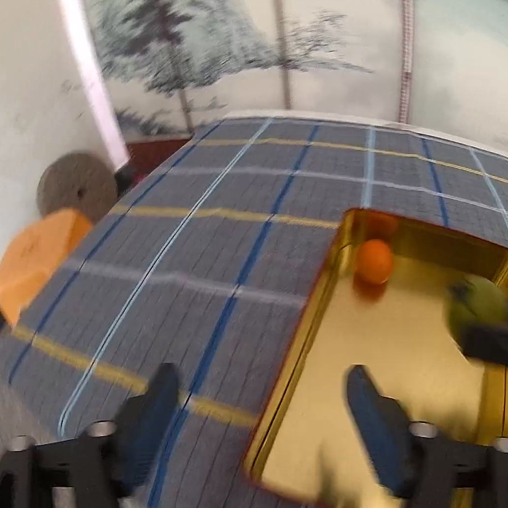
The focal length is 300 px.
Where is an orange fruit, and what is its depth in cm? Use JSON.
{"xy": [373, 258], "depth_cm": 24.1}
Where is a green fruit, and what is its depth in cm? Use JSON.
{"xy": [475, 298], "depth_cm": 11.5}
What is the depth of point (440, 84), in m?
0.625
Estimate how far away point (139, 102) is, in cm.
123.8
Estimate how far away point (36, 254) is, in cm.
64.1
